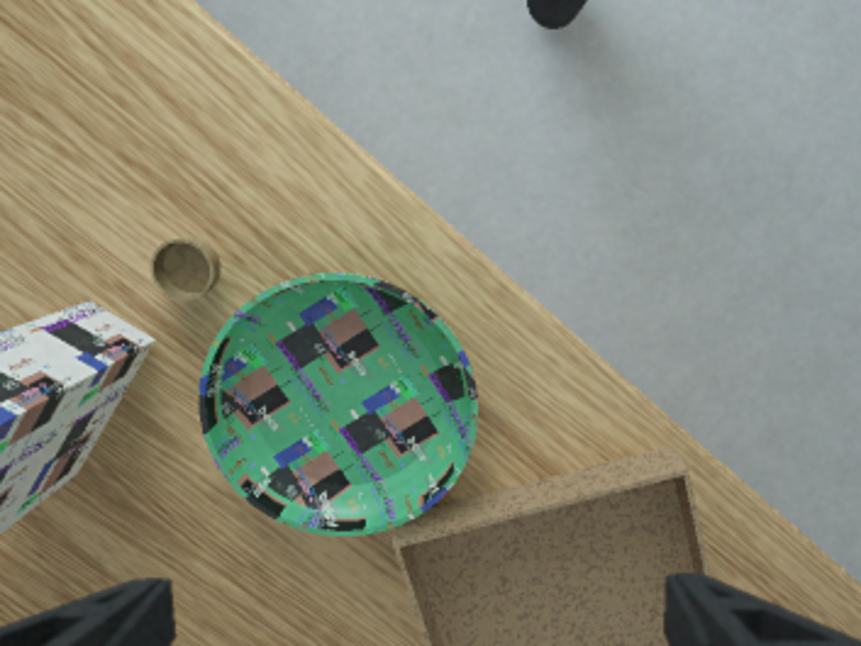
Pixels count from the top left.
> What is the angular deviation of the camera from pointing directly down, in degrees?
13
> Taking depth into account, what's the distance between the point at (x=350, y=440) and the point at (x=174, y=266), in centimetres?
13
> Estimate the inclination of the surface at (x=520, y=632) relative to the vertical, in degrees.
90
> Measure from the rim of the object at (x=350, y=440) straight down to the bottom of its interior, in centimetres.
2
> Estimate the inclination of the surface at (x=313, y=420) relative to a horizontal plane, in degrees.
0
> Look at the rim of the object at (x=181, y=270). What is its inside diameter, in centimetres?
3
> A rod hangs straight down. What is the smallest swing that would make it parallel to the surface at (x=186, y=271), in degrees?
90
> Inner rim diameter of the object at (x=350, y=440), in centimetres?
13
